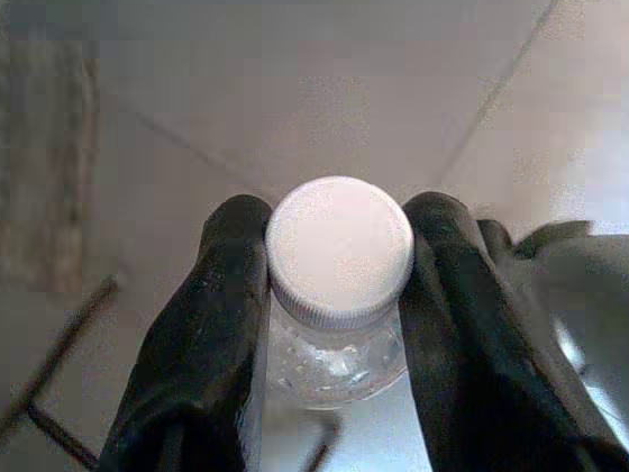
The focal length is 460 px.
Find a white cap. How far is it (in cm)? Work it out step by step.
Location: (338, 238)
Edge pixels: (339, 177), (339, 328)
Size in pixels = 328 − 177 = 151 px
Physical size ≈ 3.0 cm
Depth = focal length × physical size ÷ size in pixels = 460 × 3.0 ÷ 151 = 9.1 cm
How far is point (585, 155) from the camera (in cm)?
57.2
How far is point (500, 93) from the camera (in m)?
0.587
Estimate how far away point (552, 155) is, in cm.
58.0
